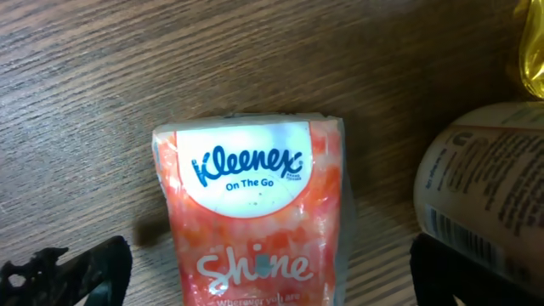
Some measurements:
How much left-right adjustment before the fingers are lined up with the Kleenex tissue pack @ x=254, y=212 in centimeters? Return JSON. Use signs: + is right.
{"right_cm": -0.4}

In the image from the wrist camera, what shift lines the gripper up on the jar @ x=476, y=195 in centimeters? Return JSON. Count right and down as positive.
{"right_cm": 6.0, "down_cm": -2.6}

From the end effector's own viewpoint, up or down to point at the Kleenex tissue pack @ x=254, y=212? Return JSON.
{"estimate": "up"}

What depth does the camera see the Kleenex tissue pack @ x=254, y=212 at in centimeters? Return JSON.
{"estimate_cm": 7.8}

